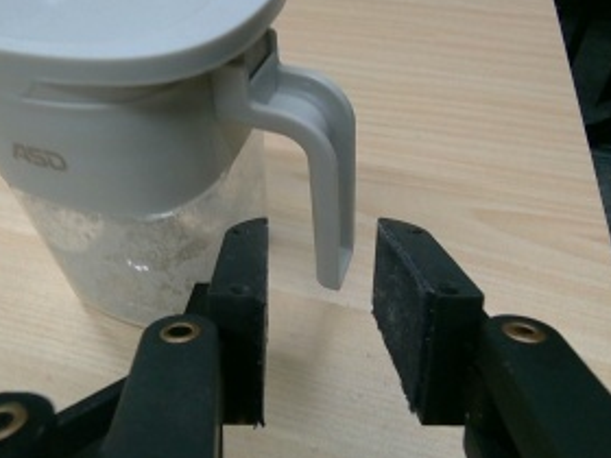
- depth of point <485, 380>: 7.1 cm
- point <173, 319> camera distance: 7.1 cm
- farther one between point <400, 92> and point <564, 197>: point <400, 92>
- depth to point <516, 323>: 7.3 cm
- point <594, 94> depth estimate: 116.1 cm
